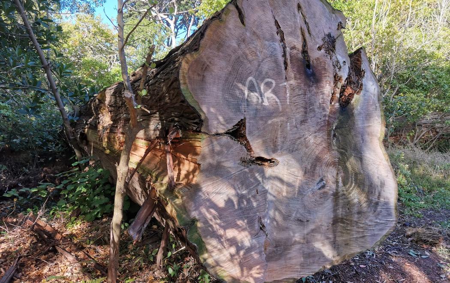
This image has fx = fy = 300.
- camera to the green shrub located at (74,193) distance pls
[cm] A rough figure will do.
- 218 centimetres
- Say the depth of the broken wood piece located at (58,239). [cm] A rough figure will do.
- 204 centimetres
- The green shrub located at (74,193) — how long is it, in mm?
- 942 millimetres
